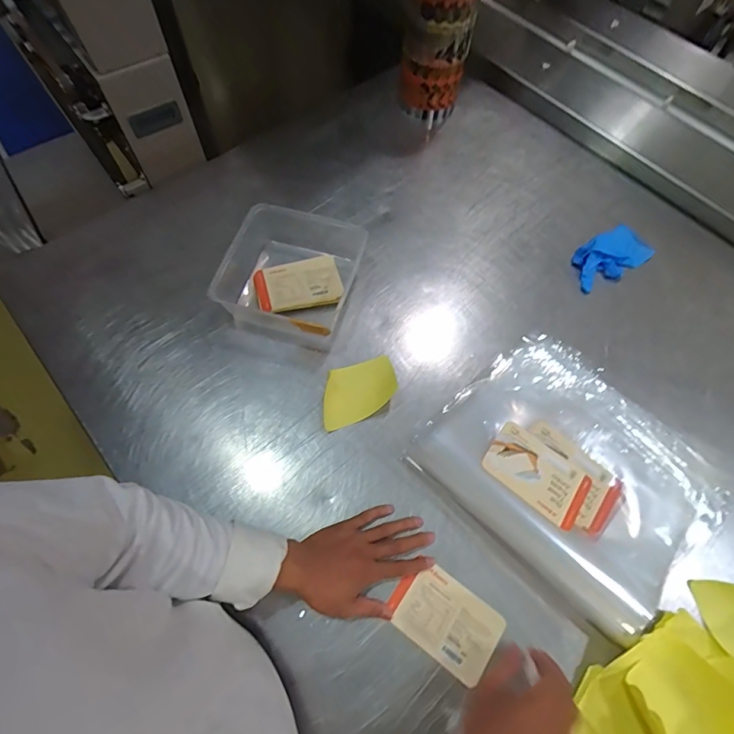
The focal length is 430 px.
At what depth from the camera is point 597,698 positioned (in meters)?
0.48

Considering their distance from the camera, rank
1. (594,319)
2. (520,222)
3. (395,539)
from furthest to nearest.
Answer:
(520,222)
(594,319)
(395,539)

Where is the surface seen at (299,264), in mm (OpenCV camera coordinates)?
(-110, -167, 694)

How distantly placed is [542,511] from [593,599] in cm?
10.9

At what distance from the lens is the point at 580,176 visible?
0.82m

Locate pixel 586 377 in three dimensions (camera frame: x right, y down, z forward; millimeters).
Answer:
(322, 15, 624)

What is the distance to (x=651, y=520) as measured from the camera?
53.7cm

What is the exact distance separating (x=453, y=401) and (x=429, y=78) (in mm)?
603

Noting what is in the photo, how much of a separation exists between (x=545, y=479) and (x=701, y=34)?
1.16 m

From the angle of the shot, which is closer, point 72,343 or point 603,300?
point 72,343

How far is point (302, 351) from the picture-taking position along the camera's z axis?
0.64 meters

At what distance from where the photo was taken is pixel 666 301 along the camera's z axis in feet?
2.31

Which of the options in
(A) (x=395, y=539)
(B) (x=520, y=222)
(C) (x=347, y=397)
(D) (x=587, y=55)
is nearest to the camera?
(A) (x=395, y=539)

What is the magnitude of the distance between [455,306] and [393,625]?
0.46m

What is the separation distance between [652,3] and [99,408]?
4.734 ft

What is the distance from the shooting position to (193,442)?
1.917ft

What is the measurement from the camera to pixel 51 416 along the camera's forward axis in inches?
61.32

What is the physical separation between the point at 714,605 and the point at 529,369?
35.9 cm

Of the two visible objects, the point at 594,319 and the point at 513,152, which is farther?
the point at 513,152

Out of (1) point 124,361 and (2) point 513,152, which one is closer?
(1) point 124,361

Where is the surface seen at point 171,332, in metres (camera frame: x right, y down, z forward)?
(-0.300, -0.052, 0.650)

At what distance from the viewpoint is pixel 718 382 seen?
0.64m

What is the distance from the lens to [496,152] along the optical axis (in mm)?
826
